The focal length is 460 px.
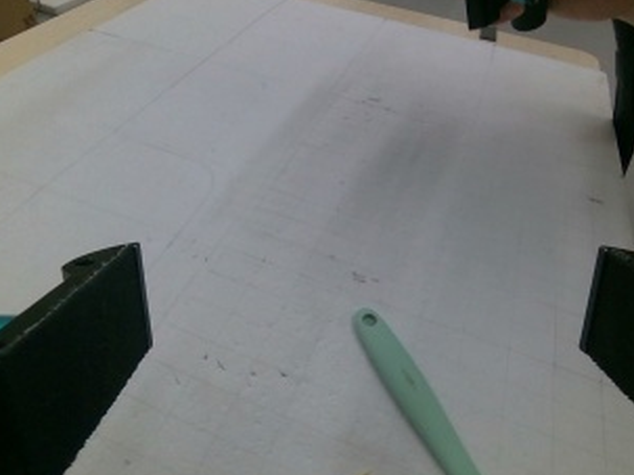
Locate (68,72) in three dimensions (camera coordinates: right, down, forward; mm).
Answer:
(-217, -144, 395)

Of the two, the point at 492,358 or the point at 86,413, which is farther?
the point at 492,358

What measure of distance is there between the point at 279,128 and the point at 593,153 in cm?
26.1

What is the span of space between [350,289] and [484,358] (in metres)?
0.08

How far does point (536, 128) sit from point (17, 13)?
1.97m

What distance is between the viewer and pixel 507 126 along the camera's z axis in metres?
0.39

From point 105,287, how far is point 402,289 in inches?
7.97

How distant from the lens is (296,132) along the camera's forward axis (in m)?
0.36

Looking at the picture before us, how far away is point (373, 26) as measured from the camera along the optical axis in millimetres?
513

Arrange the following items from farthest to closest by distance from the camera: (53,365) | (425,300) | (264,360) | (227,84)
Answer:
1. (227,84)
2. (425,300)
3. (264,360)
4. (53,365)

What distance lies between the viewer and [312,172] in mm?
328

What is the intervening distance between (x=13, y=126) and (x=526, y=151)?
39.9cm

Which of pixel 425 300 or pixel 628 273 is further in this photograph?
pixel 425 300

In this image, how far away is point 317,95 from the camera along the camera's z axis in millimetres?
401

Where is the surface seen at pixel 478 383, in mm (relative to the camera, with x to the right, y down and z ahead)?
(81, 73, 226)

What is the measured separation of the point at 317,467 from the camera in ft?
0.64

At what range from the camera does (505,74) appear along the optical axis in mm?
460

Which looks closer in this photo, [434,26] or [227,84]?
[227,84]

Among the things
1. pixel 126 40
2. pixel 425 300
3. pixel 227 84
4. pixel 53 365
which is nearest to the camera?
pixel 53 365

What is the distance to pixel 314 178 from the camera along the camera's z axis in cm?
32.3

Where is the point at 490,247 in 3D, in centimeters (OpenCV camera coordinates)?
(11.2, 0.7, 29.1)

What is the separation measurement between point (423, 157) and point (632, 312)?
0.28 meters

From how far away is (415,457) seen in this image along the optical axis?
7.88 inches
